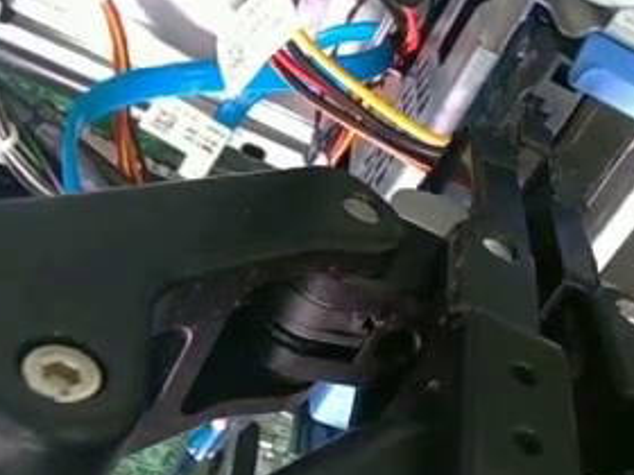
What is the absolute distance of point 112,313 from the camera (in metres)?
0.080

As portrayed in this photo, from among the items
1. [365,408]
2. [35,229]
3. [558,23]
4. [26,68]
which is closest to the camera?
[35,229]

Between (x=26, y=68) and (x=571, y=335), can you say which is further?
(x=26, y=68)

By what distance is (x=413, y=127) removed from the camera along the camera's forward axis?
0.508 feet

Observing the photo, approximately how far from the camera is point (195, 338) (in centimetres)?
9.7

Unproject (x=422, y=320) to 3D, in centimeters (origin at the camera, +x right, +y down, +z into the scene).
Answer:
(1.3, 1.0, 11.3)

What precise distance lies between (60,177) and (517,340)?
197mm

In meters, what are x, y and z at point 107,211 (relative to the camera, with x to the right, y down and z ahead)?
(-0.020, -0.003, 0.091)

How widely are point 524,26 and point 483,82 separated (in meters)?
0.012

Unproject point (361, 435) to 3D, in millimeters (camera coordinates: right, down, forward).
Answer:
(4, 18, 84)

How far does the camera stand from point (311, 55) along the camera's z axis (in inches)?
6.25

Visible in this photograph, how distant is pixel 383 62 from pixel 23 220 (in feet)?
0.477

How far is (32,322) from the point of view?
0.076 m

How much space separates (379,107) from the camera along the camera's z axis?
157 mm

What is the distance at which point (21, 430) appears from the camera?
6.7 cm

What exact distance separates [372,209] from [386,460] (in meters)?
0.042

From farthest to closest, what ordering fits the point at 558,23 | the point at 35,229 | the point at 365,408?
1. the point at 558,23
2. the point at 365,408
3. the point at 35,229

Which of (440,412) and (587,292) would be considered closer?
(440,412)

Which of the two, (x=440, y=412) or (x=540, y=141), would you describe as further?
(x=540, y=141)

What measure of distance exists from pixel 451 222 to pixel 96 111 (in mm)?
92

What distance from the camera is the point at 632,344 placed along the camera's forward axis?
0.113 m

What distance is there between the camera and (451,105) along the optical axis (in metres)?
0.163

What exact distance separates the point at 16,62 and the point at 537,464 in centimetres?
27.8
